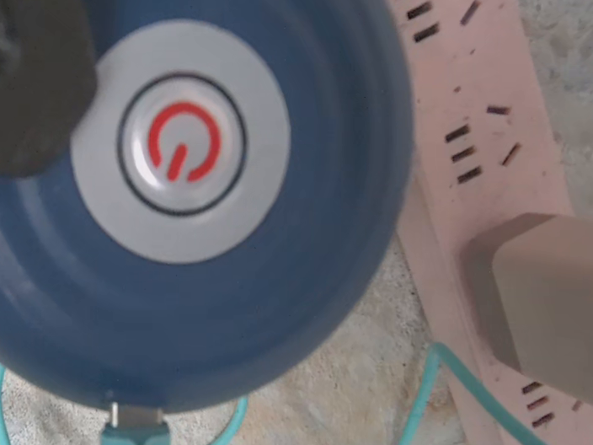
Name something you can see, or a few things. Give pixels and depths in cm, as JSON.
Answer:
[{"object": "dark blue cordless meat grinder", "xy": [158, 150], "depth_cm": 7.0}, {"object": "pink adapter", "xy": [586, 307], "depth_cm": 16.2}, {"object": "pink power strip", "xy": [455, 108], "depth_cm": 19.5}]

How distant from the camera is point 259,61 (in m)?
0.076

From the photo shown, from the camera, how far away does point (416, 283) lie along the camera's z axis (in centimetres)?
22.4

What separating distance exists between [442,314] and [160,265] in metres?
0.159

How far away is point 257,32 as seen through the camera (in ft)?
0.247

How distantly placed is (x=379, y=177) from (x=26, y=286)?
0.166 feet

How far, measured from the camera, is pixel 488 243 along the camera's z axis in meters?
0.190

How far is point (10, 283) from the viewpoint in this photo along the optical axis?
67 mm

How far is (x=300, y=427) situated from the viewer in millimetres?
220

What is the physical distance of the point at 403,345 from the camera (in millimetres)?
233

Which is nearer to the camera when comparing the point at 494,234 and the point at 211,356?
the point at 211,356

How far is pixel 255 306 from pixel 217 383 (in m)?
0.012

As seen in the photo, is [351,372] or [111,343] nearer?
[111,343]

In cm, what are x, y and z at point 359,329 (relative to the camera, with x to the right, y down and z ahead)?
(2.1, 3.8, 22.5)

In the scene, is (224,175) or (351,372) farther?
(351,372)

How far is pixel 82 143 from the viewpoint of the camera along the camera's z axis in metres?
0.066

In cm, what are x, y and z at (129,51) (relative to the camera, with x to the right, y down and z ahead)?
(-2.0, -2.0, 6.8)
